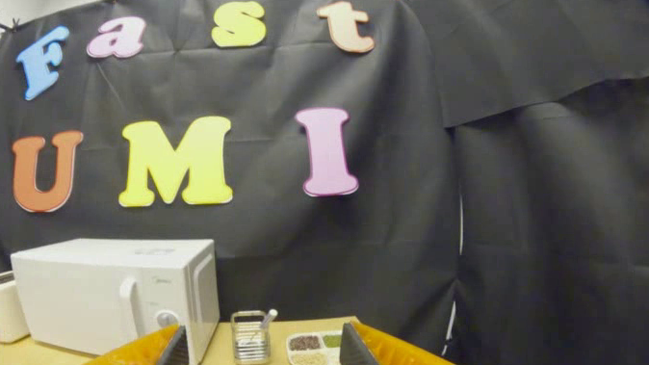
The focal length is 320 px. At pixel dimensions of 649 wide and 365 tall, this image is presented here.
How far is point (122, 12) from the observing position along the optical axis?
85.0cm

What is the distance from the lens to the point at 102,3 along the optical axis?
821 millimetres

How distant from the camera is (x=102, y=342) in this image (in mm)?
421

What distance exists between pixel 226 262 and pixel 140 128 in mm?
549

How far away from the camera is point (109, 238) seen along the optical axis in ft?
2.496

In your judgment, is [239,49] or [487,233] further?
[239,49]

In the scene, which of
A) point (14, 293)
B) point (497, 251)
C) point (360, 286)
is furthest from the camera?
point (360, 286)

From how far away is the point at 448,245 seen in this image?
0.947 metres

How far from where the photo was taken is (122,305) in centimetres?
40.3

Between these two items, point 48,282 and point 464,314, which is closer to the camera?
point 48,282

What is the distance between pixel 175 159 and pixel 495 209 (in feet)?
3.138

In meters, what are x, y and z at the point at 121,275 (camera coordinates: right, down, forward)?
(-0.352, 0.187, 0.436)

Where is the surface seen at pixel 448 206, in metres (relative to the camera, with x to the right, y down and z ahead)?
(0.410, 0.079, 0.956)

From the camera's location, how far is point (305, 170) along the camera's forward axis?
0.905 metres

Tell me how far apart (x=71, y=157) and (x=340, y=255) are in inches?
37.02

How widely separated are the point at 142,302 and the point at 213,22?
1.051 metres

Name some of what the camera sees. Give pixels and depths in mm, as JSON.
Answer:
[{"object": "microwave", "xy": [116, 293], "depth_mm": 433}]

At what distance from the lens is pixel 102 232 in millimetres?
754
